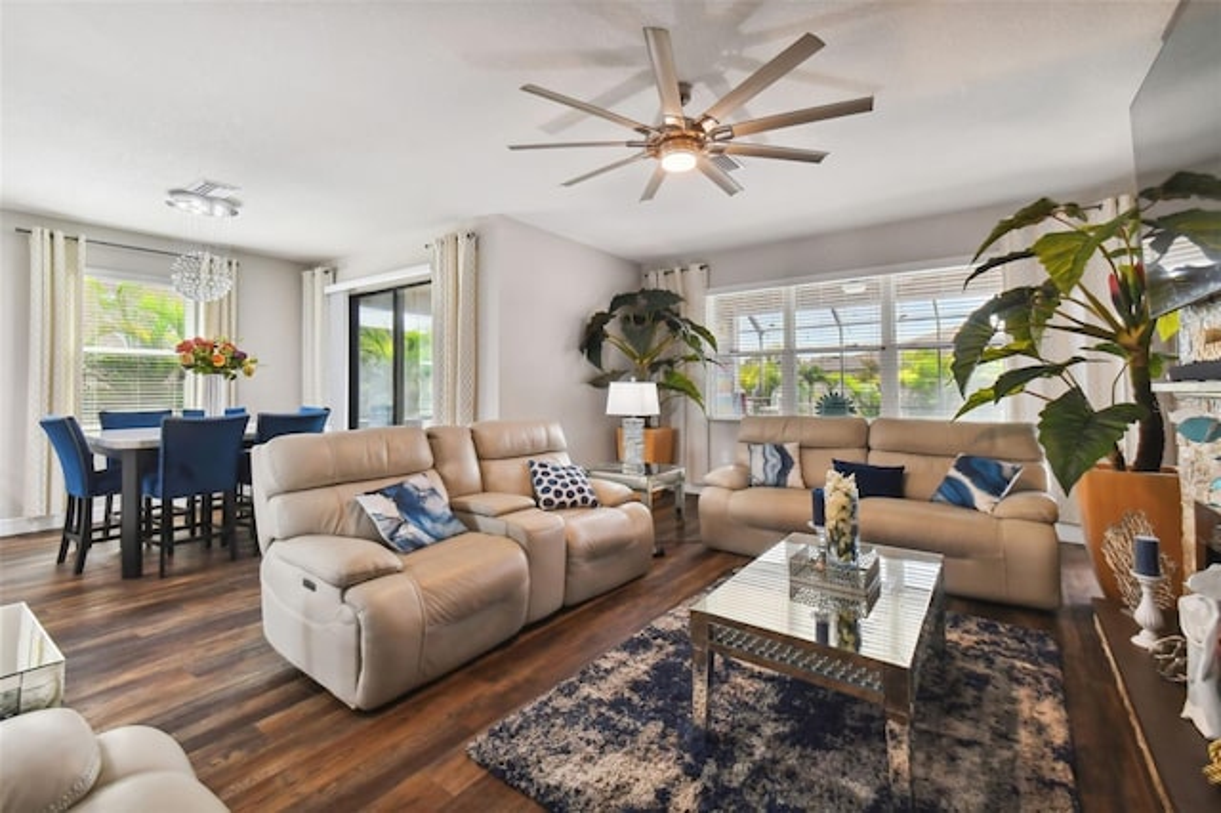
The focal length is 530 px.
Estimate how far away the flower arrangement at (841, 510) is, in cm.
208.2
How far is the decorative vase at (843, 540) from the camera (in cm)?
209.0
